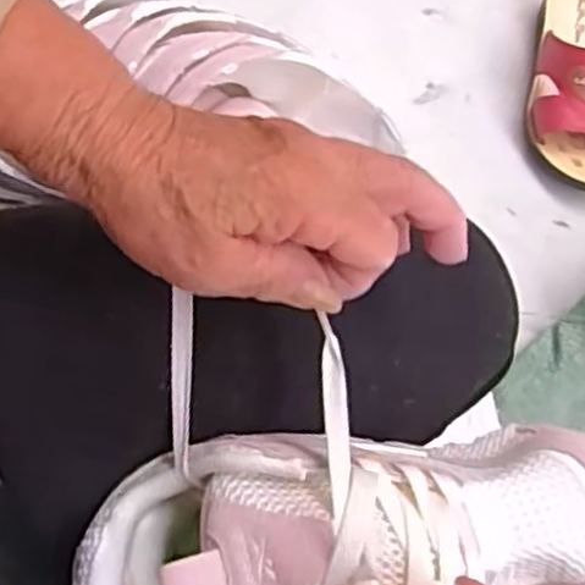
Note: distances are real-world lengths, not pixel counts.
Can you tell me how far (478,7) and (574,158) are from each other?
18.8 centimetres

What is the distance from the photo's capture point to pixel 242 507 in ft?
1.03

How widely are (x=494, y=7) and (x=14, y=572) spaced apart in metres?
0.72

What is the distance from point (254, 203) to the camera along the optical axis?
0.851 feet

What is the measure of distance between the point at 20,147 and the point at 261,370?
13.7 centimetres

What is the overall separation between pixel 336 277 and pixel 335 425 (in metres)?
0.06

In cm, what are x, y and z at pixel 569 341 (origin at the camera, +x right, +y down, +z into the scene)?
(22.7, 3.8, 73.2)

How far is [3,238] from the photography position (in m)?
0.36

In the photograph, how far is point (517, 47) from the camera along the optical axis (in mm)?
832

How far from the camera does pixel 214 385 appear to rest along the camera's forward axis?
342 mm

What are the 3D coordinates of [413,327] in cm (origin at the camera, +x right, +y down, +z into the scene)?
(5.0, 1.4, 36.4)

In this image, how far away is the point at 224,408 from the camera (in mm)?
343

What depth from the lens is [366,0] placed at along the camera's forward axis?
34.21 inches

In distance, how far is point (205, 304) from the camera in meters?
0.34

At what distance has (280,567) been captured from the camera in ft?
0.99

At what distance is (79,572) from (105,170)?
0.525ft

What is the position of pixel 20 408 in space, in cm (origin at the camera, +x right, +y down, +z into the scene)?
(-12.0, 5.1, 36.6)

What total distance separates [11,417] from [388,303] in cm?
17.0
